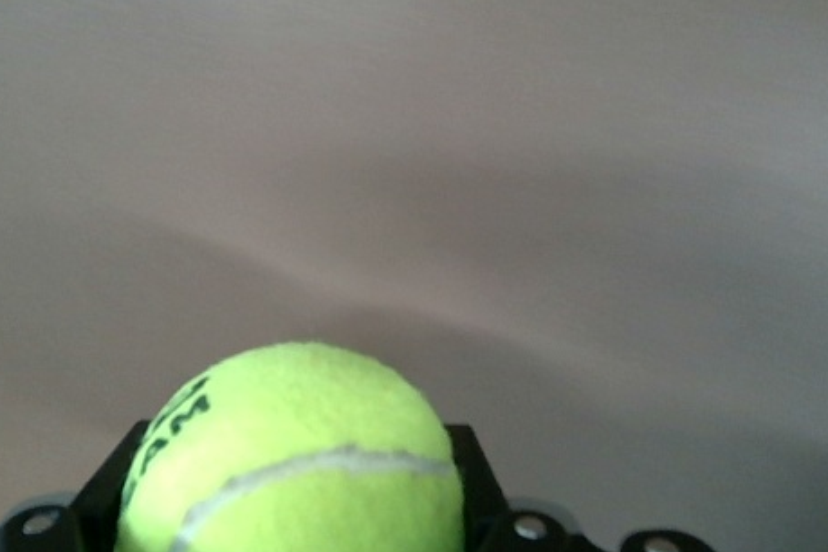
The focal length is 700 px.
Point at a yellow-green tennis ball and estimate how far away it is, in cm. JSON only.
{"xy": [291, 496], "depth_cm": 11.1}
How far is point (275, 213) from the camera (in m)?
0.183
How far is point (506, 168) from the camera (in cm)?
17.7
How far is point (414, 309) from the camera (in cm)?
18.5
